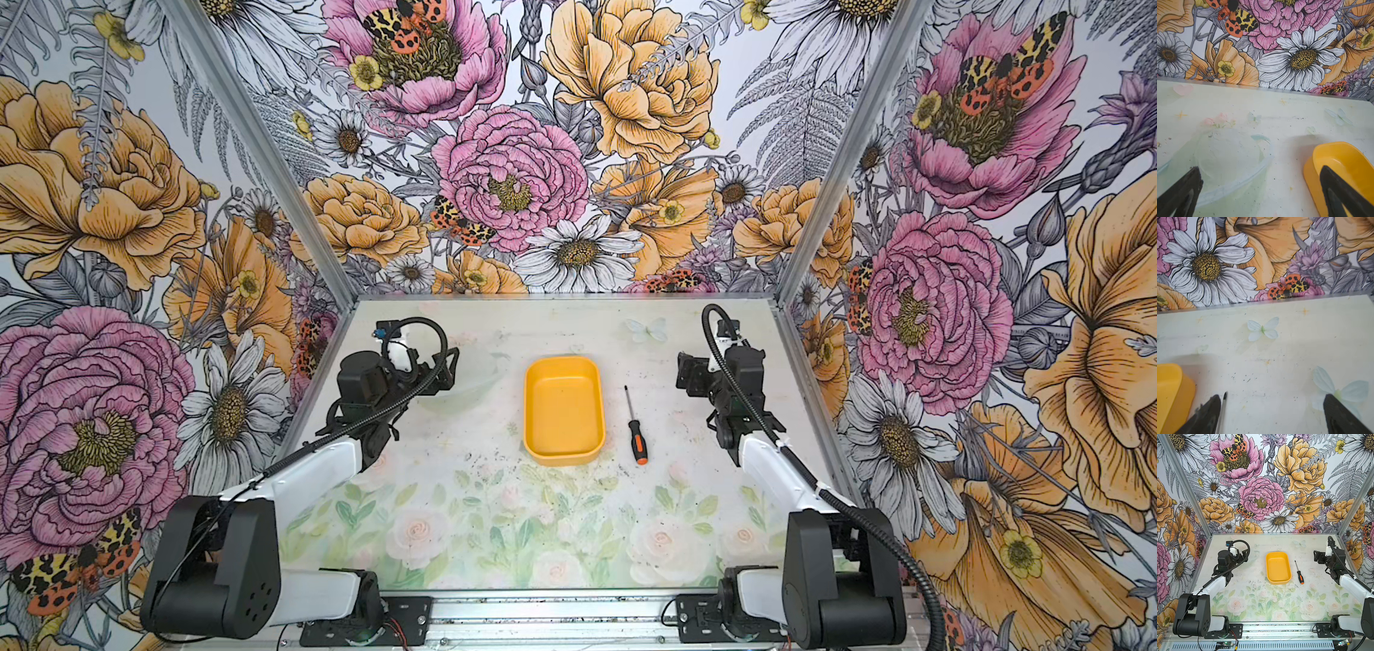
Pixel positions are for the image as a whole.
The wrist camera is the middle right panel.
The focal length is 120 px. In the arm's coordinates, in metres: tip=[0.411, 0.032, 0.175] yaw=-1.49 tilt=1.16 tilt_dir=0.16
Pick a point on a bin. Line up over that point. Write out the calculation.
Bin: at (1188, 391)
Going straight down, the gripper lands at: (1288, 420)
Offset right in the picture ≈ -0.199 m
Offset up in the picture ≈ 0.046 m
Picture right, in the arm's axes = (cos(yaw), sin(yaw)) = (cos(-1.49), sin(-1.49)) = (0.081, -0.997)
Picture up, in the arm's axes = (-sin(yaw), cos(yaw)) = (0.997, 0.081)
Move = offset right × picture right + offset up × picture up = -0.199 × (0.081, -0.997) + 0.046 × (0.997, 0.081) = (0.030, 0.202) m
New position = tip + move = (0.411, 0.032) + (0.030, 0.202) = (0.441, 0.234) m
Distance to move = √(0.030² + 0.202²) = 0.204 m
Lined up to begin with (within 0.02 m)? 0.204 ≥ 0.02, so no
